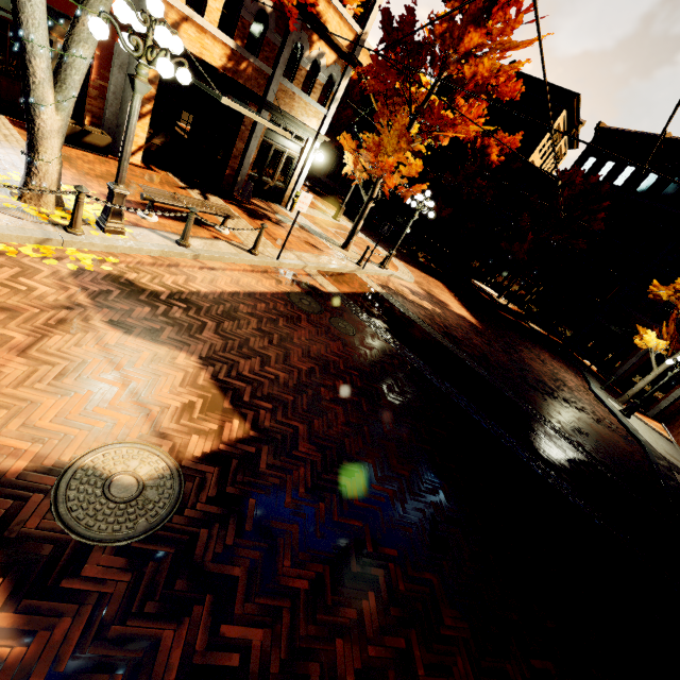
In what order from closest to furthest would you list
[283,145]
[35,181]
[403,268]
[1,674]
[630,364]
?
[1,674]
[35,181]
[283,145]
[403,268]
[630,364]

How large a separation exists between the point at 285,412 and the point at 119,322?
2.71m

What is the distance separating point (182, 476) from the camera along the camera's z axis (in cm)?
354

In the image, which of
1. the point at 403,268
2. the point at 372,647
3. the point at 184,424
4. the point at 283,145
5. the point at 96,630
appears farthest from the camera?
the point at 403,268

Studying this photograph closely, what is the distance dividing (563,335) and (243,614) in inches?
1146

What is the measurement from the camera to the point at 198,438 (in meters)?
4.01

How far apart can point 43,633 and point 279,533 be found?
6.18 feet

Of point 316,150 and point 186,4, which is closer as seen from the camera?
point 186,4

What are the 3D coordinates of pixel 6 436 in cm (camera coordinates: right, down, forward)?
(-300, 87, 307)

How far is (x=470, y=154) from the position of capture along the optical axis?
85.3ft

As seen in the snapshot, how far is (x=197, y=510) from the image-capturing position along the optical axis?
3.36m

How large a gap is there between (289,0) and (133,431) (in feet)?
27.5

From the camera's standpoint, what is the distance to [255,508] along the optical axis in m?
3.67

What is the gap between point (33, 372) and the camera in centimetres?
366

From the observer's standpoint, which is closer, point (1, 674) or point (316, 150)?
point (1, 674)

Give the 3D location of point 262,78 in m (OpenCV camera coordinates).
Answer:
(-2.59, -8.80, 11.42)

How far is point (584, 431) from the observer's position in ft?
37.4

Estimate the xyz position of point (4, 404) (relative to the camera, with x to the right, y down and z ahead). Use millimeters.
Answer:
(-3224, 618, 3270)

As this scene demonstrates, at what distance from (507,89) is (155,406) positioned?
1419 cm

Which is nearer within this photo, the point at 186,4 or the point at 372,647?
the point at 372,647

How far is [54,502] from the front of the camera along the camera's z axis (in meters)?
2.84

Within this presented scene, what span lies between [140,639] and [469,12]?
1457cm

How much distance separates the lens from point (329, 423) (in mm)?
5383
